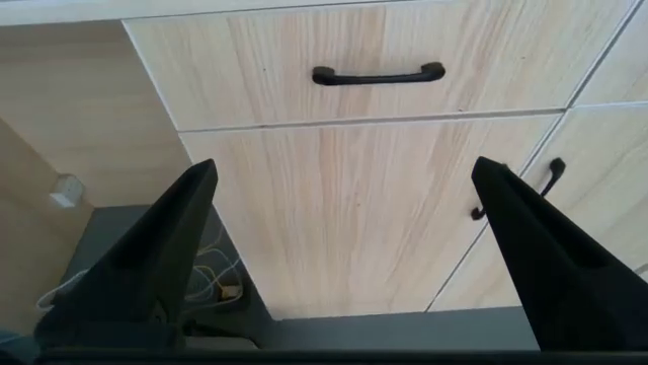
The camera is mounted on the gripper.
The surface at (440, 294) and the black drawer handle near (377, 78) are 670 mm apart.
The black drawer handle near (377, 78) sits 329 mm from the camera.
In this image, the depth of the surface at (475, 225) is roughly 541 mm.
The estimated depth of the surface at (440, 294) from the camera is 823 mm.
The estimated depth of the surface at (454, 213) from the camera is 506 mm.
